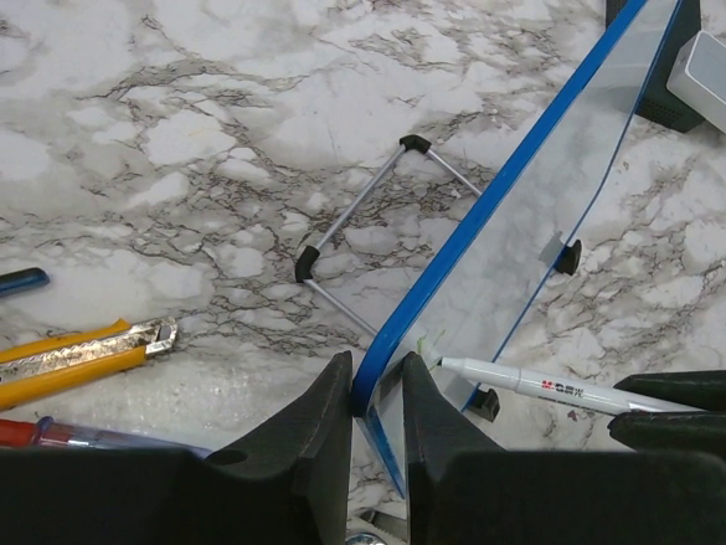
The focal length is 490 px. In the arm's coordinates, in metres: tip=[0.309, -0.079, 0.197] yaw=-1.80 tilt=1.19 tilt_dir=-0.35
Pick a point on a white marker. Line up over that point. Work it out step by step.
White marker: at (561, 390)
Going straight down, the gripper lands at: (379, 365)
Error right in the picture ≈ 0.071 m
Error up in the picture ≈ -0.004 m
Picture right, in the arm's axes = (cos(yaw), sin(yaw)) = (cos(-1.80), sin(-1.80)) = (-0.227, -0.974)
Picture up, in the arm's axes = (-sin(yaw), cos(yaw)) = (0.974, -0.227)
Move = error right × picture right + error up × picture up = 0.071 × (-0.227, -0.974) + (-0.004) × (0.974, -0.227) = (-0.020, -0.068) m
Goal = tip + move = (0.309, -0.079) + (-0.020, -0.068) = (0.289, -0.147) m
Length of the move = √((-0.020)² + (-0.068)²) = 0.071 m
Lined up to begin with (within 0.02 m)? 0.071 ≥ 0.02, so no
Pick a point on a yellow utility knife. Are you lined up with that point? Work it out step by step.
Yellow utility knife: at (45, 366)
Going straight down, the gripper lands at: (379, 365)
Error right in the picture ≈ -0.151 m
Error up in the picture ≈ 0.020 m
Picture right, in the arm's axes = (cos(yaw), sin(yaw)) = (cos(-1.80), sin(-1.80)) = (-0.227, -0.974)
Picture up, in the arm's axes = (-sin(yaw), cos(yaw)) = (0.974, -0.227)
Move = error right × picture right + error up × picture up = -0.151 × (-0.227, -0.974) + 0.020 × (0.974, -0.227) = (0.054, 0.143) m
Goal = tip + move = (0.309, -0.079) + (0.054, 0.143) = (0.363, 0.064) m
Length of the move = √(0.054² + 0.143²) = 0.153 m
Lined up (within 0.02 m)? 0.153 ≥ 0.02, so no
